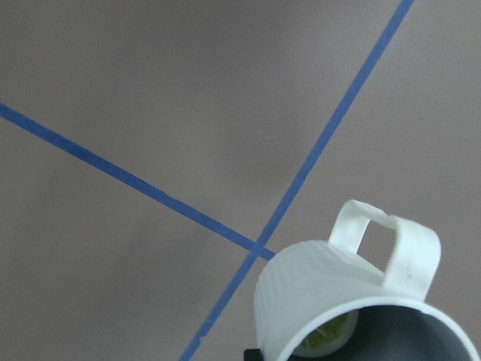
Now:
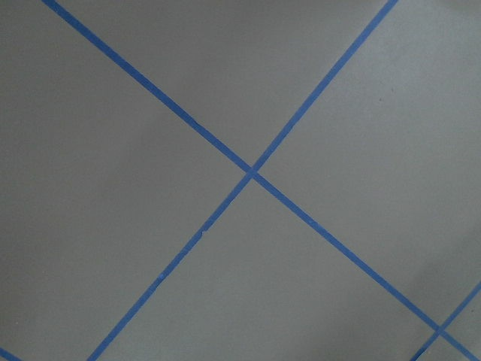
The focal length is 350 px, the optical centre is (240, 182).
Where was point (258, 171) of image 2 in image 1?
[266, 247]
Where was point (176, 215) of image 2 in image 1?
[162, 326]
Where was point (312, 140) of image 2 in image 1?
[335, 191]
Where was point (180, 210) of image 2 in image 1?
[167, 319]
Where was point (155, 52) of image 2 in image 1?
[89, 109]
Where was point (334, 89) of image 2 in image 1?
[356, 117]
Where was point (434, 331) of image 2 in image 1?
out of view
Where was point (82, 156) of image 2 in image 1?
[13, 274]
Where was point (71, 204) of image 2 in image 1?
[12, 340]
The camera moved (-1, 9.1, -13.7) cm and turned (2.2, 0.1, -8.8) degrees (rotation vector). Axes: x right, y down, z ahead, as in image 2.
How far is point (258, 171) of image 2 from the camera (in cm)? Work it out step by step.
Same point in image 1: (266, 247)
Lens distortion: small
Without the rotation = (266, 247) rotated by (-2.2, -0.1, 8.8) degrees = (254, 264)
Disparity in y = 264 - 171 = 93 px
Pixels from centre = 264 - 182 = 82 px
Depth = (focal length × move down - pixels from centre × move ahead) / disparity = (350 × 9.1 - 82 × (-13.7)) / 93 = (3185 - (-1123.4)) / 93 = 4308.4 / 93 = 46.3 cm
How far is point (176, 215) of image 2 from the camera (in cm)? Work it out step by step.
Same point in image 1: (162, 326)
Lens distortion: small
Without the rotation = (162, 326) rotated by (-2.2, -0.1, 8.8) degrees = (138, 328)
Disparity in y = 328 - 215 = 113 px
Pixels from centre = 328 - 182 = 146 px
Depth = (focal length × move down - pixels from centre × move ahead) / disparity = (350 × 9.1 - 146 × (-13.7)) / 113 = (3185 - (-2000.2)) / 113 = 5185.2 / 113 = 45.9 cm
